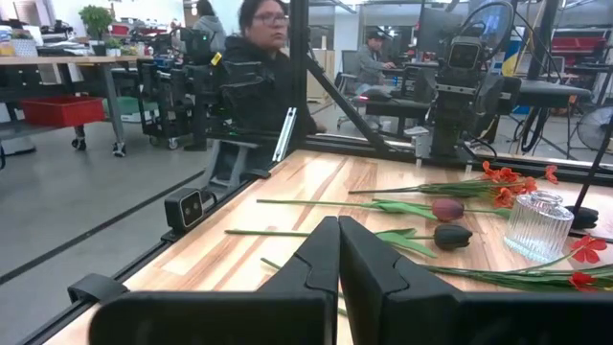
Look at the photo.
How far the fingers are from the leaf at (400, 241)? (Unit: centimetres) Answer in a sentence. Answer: I'd put it at 33.4 cm.
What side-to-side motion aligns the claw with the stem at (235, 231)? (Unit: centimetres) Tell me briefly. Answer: Just about 11.4 cm left.
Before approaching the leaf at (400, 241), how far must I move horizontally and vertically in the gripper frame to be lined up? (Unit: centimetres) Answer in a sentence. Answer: The sideways and vertical offset from the gripper's axis to the leaf at (400, 241) is 11.4 cm right and 17.4 cm down.
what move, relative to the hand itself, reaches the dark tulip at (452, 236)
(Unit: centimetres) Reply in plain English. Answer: To get to the dark tulip at (452, 236): 17.8 cm right, 16.2 cm down and 25.3 cm forward.
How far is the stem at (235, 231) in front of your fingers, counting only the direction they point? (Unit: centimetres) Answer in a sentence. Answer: It's 29.0 cm.
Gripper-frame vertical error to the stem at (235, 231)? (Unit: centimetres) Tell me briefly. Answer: Looks like 17.7 cm down.
